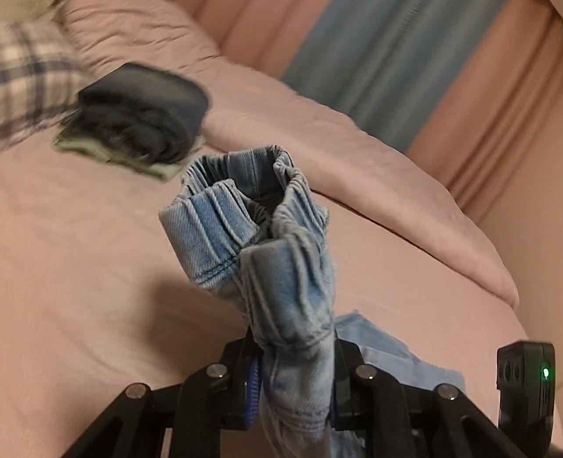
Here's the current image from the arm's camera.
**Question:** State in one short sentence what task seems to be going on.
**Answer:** The gripper seems to be picking up or folding a piece of blue denim clothing.

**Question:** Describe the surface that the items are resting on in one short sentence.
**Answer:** They are on what looks like a bed with a pale pink cover.

**Question:** please estimate depth for the surface at (x=434, y=103)
Use a full sentence.
**Answer:** In camera coordinates, the surface at (x=434, y=103) has a depth of 105.7 centimeters.

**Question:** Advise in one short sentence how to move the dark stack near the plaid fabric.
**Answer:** Support it from underneath and keep it level so that the folds stay neat.

**Question:** Please estimate how far the bed sheet located at (x=75, y=294) lies from the surface at (x=137, y=256). Use a full sentence.
**Answer:** In the real scene, the bed sheet located at (x=75, y=294) and the surface at (x=137, y=256) are separated by 7.4 centimeters, point to point.

